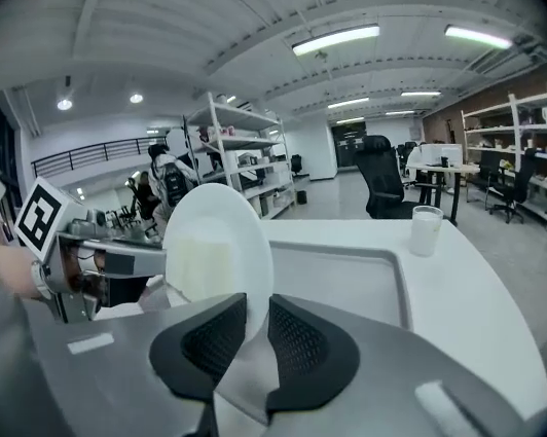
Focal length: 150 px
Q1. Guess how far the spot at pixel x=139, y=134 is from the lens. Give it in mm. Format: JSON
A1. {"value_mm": 4132}

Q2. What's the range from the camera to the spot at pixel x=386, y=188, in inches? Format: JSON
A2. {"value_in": 40.5}

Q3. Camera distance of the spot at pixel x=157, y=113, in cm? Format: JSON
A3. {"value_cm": 428.9}

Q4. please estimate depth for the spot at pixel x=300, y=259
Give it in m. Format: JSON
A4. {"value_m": 0.220}

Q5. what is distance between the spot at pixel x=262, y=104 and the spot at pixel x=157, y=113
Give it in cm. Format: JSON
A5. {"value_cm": 478.9}

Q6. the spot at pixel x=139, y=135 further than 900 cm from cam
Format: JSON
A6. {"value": false}

